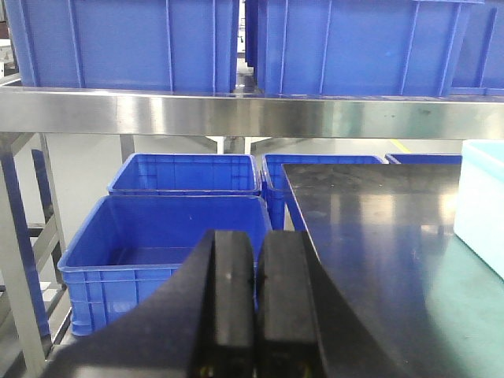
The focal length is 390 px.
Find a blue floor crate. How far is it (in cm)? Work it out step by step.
Location: (134, 240)
Edges: (63, 280), (253, 196)
Apparent size = √((253 − 63)² + (280 − 196)²) = 208 px
True size ≈ 52.4 cm
Distance from the camera = focal length × true size ÷ apparent size = 390 × 52.4 ÷ 208 = 98.2 cm
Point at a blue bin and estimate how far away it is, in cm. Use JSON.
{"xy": [156, 45], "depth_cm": 58.8}
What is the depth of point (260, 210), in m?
1.075
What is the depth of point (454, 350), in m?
0.286
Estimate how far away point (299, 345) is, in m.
0.074
